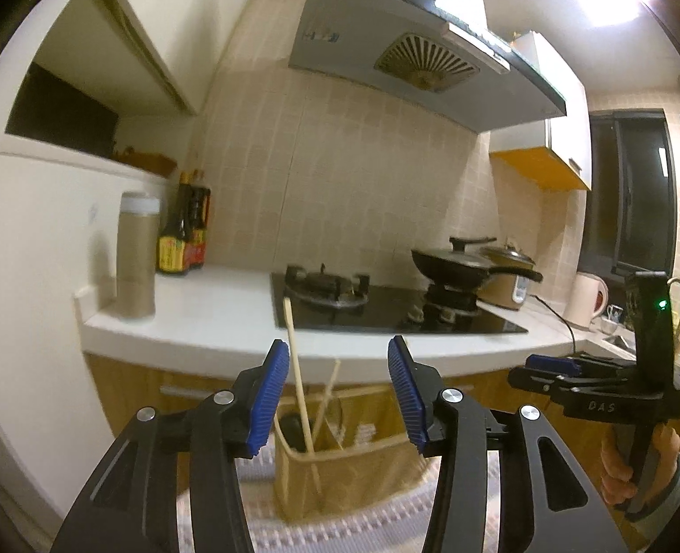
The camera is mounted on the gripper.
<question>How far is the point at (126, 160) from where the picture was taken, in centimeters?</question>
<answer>54</answer>
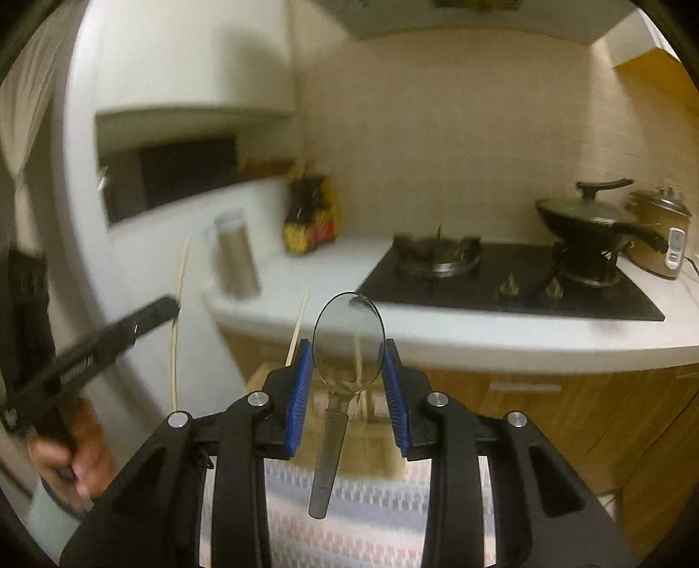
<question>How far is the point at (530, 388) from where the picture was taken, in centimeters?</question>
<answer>36</answer>
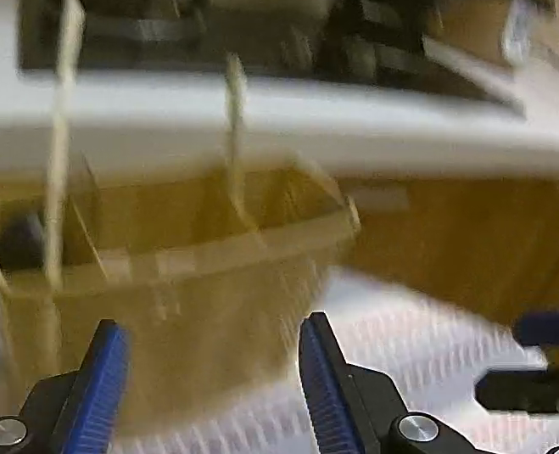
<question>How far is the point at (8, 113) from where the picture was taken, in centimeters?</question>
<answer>35</answer>
